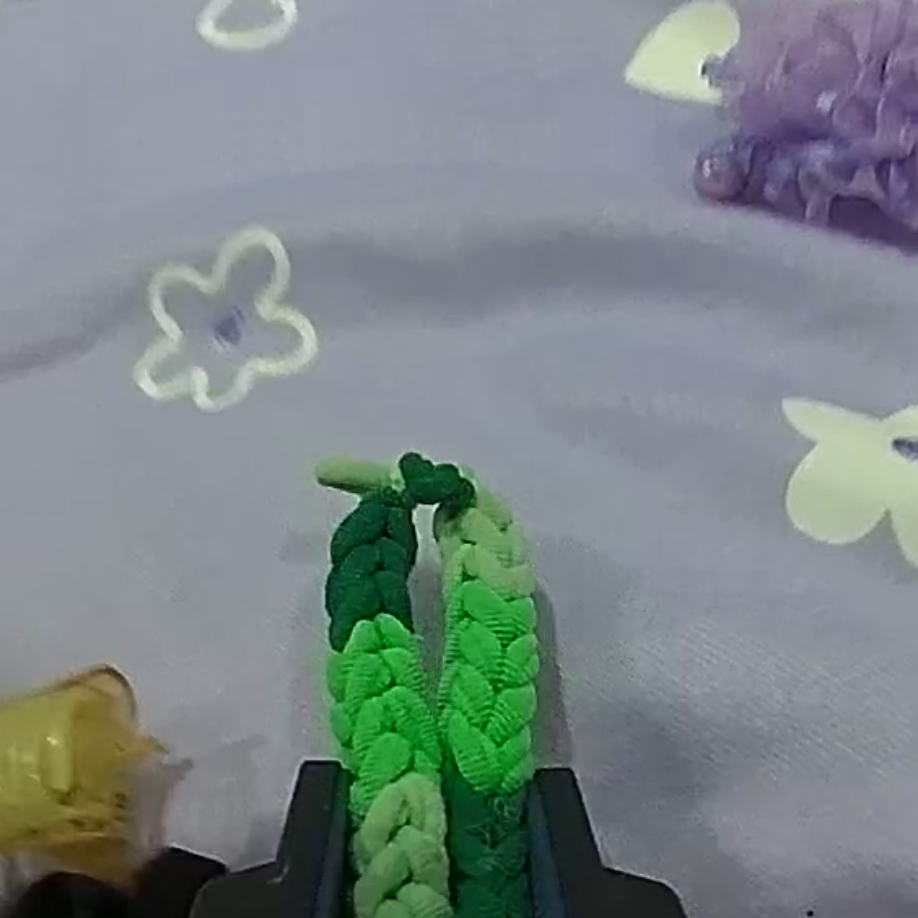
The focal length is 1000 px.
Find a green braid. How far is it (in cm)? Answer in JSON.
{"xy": [437, 773], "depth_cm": 11.6}
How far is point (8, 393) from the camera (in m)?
0.228
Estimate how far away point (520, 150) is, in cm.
22.4
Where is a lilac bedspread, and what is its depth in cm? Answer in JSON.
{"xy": [83, 17], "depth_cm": 30.9}
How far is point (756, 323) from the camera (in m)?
0.167
